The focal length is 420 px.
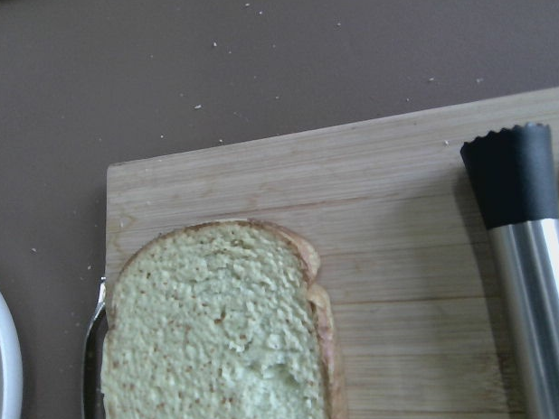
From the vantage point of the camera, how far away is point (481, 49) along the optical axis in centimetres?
20.7

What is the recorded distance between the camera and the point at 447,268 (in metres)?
0.180

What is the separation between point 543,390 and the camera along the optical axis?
147 mm

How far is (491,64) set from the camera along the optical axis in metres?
0.205

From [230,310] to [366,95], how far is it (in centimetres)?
13.0

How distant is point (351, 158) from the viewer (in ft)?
0.660

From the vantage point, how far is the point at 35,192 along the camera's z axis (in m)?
0.280

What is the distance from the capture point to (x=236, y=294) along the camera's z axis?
18.7cm

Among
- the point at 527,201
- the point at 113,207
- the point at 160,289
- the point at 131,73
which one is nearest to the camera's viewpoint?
the point at 527,201

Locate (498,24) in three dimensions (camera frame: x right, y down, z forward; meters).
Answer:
(0.109, -0.092, 0.207)

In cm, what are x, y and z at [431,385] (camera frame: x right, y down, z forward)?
(6.4, 7.4, 17.4)

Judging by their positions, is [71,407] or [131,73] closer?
[71,407]

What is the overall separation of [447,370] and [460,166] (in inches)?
3.47

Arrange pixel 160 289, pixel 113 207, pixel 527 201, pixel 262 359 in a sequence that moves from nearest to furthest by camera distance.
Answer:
1. pixel 527 201
2. pixel 262 359
3. pixel 160 289
4. pixel 113 207

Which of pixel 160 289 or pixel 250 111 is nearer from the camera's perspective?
pixel 160 289

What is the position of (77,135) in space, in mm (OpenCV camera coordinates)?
(-134, -49, 278)

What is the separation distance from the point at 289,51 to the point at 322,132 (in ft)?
0.210

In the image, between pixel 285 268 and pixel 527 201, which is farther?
pixel 285 268

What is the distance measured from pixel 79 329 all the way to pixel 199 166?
12.5 centimetres

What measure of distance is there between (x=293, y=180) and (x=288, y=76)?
0.068 metres

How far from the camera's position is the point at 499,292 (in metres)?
0.172

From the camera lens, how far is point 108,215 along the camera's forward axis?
23.8 cm

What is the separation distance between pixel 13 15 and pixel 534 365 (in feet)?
1.304
